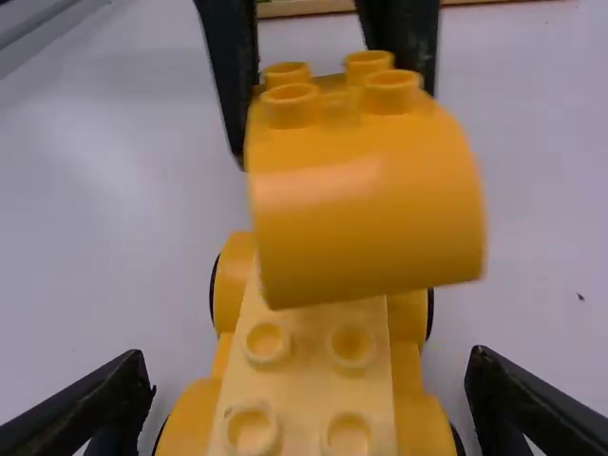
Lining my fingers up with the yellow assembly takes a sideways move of 0.7 cm right.
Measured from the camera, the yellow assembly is 5.0 cm away.
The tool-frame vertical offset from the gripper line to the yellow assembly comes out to 5.8 cm up.
